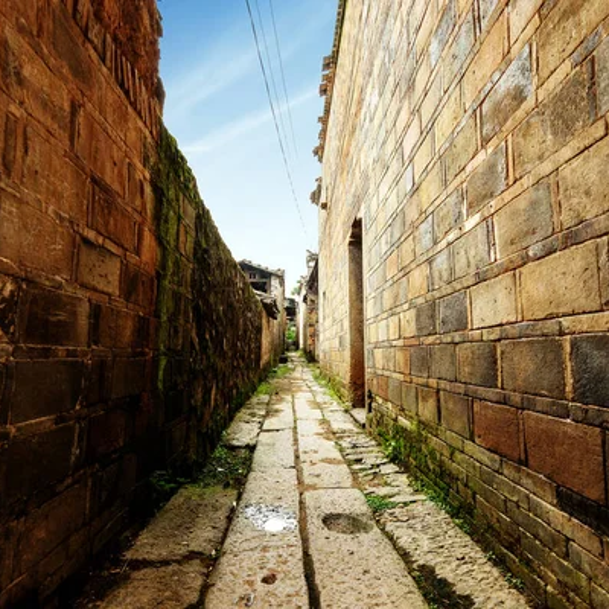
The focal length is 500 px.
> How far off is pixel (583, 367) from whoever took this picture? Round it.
102 cm.
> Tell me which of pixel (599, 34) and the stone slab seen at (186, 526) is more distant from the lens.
The stone slab seen at (186, 526).
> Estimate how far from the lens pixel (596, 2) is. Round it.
98 cm.
